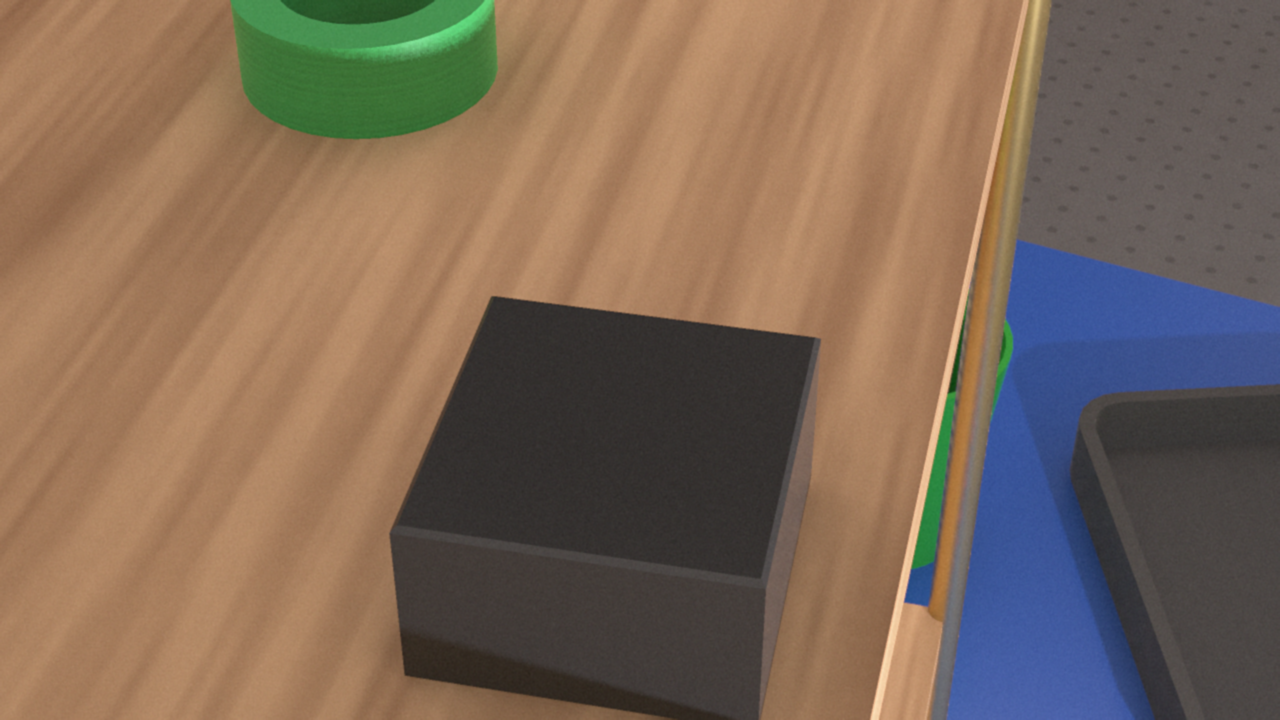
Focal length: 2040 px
Estimate depth: the block at (609, 511).
about 25.7 centimetres

Using depth, how far is the spot at (1213, 696) from the block at (609, 511)?
about 64.7 centimetres

Depth estimate for the spot at (588, 319), please.
about 28.7 centimetres

Please tell me the depth of the spot at (1209, 283) as seen from the camera.
about 229.5 centimetres

I want to know how far the spot at (692, 682) is from the spot at (1209, 283).
about 213.4 centimetres

What is the distance between the spot at (588, 319) and the spot at (444, 446), measured point to point?
about 3.2 centimetres

